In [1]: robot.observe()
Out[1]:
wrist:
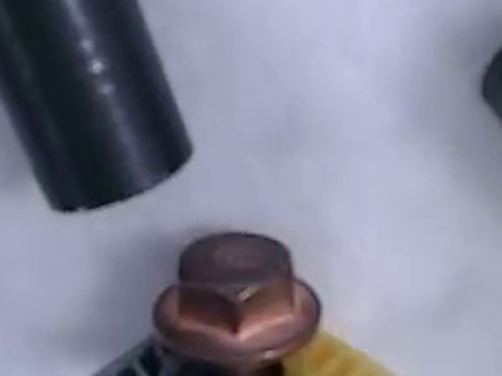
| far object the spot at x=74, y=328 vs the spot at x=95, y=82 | the spot at x=74, y=328 |
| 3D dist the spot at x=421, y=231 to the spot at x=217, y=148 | 3.1 centimeters |
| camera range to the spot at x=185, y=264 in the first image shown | 11.1 centimeters |
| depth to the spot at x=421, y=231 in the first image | 12.1 centimeters |
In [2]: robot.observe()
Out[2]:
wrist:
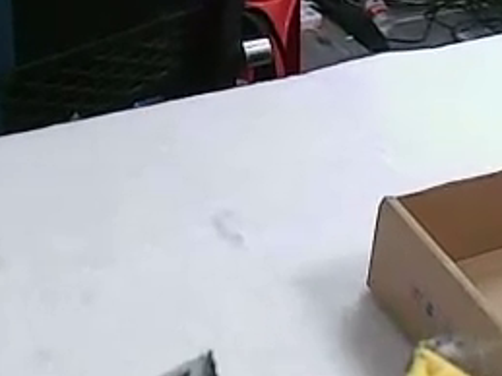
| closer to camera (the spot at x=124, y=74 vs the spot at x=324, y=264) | the spot at x=324, y=264 |
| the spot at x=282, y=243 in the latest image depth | 43.8 centimeters |
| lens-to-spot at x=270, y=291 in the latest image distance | 41.1 centimeters |
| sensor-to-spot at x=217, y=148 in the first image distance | 11.8 centimeters |
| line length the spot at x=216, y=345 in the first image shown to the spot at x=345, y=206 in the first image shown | 2.7 centimeters |
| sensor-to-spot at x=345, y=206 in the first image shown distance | 12.1 centimeters |
